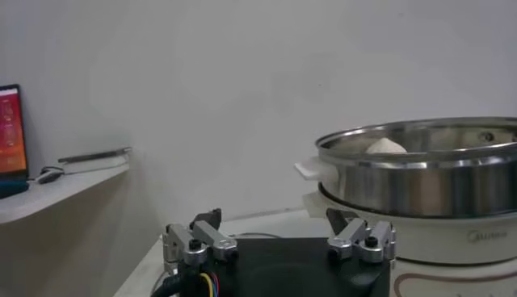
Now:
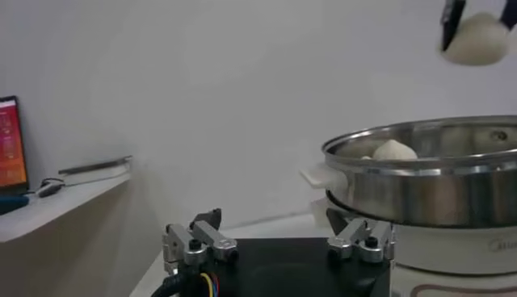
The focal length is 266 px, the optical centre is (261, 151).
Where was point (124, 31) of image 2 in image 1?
[127, 23]
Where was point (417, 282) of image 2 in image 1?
[400, 272]
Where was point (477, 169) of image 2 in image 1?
[461, 162]
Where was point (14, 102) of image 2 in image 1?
[16, 91]
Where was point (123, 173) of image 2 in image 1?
[121, 164]
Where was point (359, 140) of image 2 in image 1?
[352, 137]
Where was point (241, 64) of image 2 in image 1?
[242, 60]
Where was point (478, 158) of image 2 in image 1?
[462, 152]
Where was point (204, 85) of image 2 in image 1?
[205, 79]
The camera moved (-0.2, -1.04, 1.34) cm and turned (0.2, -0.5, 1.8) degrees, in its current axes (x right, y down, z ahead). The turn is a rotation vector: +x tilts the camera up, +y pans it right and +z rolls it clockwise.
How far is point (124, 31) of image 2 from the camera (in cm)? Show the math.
In image 1: (127, 23)
Lens distortion: small
Corrected for the turn = (127, 23) rotated by (-0.2, 0.5, -1.8) degrees = (126, 29)
Shift in x = 126 - 124 = 2 px, too small to triangulate
Depth by eye ~ 64.4 cm
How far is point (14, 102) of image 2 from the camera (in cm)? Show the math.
In image 1: (16, 91)
Lens distortion: small
Corrected for the turn = (16, 91) rotated by (-0.2, 0.5, -1.8) degrees = (19, 100)
Shift in x = 19 - 14 = 5 px, too small to triangulate
Depth by eye ~ 66.5 cm
